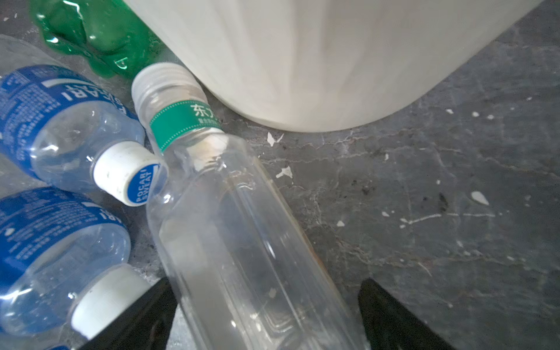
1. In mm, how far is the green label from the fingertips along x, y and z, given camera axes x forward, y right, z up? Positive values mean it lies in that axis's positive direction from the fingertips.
(6, -41, 79)
